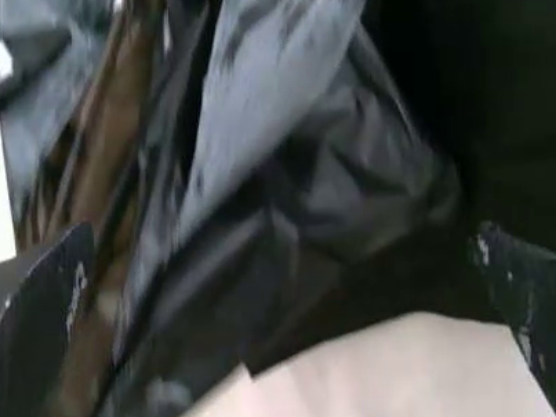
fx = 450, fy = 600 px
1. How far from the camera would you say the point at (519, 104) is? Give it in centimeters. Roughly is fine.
30 centimeters
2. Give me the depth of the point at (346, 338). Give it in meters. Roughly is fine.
0.48 meters
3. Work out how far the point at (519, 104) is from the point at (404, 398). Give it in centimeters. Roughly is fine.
28 centimeters
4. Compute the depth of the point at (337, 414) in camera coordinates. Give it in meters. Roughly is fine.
0.53 meters
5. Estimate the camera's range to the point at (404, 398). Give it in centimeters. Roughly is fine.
49 centimeters
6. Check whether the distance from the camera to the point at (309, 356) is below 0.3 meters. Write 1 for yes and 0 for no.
0
